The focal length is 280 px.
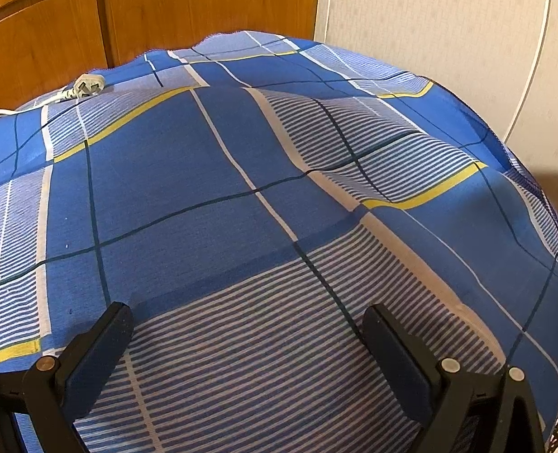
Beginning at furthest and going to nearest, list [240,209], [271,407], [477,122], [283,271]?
[477,122], [240,209], [283,271], [271,407]

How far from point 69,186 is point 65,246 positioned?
5.4cm

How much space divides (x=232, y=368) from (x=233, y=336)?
14 millimetres

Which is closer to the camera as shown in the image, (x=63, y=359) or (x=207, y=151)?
(x=63, y=359)

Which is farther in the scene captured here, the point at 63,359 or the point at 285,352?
the point at 285,352

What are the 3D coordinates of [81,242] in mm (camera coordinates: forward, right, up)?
(123, -106, -9)

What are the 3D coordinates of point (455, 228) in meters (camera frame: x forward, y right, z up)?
(0.155, 0.115, -0.002)

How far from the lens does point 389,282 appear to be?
0.123 m

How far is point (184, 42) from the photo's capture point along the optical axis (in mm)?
360

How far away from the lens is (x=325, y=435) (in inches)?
3.18

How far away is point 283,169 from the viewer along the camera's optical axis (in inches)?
6.94

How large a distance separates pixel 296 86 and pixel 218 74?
0.298 ft

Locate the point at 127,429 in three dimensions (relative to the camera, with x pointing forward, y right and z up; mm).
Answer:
(71, -53, -76)

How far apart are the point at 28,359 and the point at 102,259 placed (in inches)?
2.60

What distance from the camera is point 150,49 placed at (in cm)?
33.4

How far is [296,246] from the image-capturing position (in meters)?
0.138

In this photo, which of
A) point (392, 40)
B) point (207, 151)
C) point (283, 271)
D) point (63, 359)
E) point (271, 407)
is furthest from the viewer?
point (392, 40)

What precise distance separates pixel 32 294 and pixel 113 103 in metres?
0.164

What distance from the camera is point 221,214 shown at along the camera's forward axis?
0.147 m

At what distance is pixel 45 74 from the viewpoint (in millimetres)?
253

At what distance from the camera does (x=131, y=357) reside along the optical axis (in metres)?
0.092

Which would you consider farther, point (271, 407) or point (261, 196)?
point (261, 196)

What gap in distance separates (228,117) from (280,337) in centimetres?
15.0
